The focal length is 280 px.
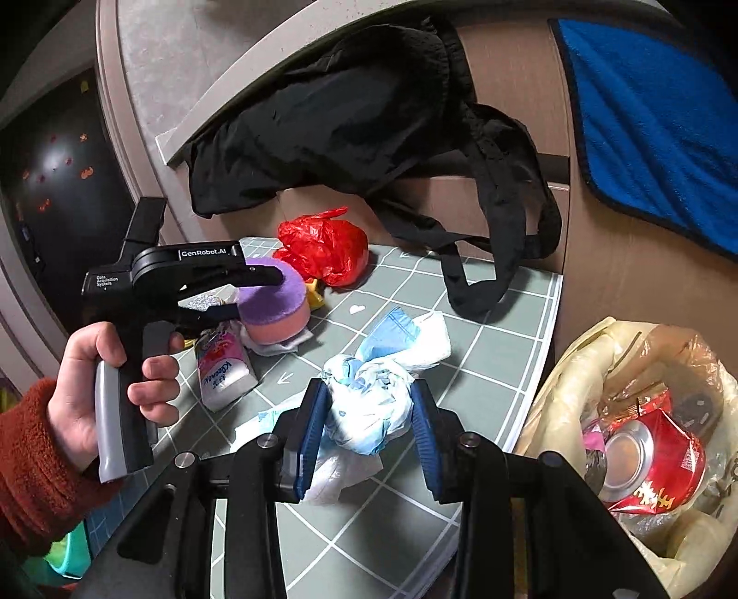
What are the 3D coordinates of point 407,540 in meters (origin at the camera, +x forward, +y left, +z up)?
(0.118, -0.022, -0.125)

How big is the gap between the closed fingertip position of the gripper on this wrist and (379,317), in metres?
0.141

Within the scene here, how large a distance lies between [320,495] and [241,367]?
14.5 cm

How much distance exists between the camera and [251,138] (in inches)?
14.02

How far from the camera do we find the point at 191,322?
0.232m

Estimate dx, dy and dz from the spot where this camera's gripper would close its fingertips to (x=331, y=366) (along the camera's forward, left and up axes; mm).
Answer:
(3, 18, 11)

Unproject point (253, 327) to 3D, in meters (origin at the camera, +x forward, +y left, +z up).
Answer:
(0.229, 0.097, -0.013)

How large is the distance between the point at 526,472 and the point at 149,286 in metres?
0.211

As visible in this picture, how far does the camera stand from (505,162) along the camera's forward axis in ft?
0.603

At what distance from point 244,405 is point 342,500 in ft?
0.403

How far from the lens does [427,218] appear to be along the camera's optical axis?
0.987 feet

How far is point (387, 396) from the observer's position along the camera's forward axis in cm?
11.5

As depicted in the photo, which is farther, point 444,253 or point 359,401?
point 444,253

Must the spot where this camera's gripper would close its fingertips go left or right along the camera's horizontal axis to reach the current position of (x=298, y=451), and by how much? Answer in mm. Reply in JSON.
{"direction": "left", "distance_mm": 21}

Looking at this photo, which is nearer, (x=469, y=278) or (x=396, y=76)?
(x=396, y=76)

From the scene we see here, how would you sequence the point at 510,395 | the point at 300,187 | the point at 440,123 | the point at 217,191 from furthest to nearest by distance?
the point at 217,191 → the point at 300,187 → the point at 440,123 → the point at 510,395

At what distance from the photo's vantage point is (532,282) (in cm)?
23.9

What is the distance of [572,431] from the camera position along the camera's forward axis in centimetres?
13.0

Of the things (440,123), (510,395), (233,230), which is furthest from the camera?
(233,230)

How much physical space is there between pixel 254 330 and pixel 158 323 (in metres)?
0.085

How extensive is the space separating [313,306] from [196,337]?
0.132 metres

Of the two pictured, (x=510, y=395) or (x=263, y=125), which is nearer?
(x=510, y=395)

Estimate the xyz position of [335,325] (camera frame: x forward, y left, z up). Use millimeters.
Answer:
(274, 31, -12)

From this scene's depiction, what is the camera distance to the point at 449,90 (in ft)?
0.563

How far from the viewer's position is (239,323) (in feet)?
0.976

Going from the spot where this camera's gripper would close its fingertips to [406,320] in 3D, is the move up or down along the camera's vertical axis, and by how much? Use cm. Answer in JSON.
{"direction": "up", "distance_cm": 3.2}

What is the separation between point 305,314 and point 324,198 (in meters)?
0.216
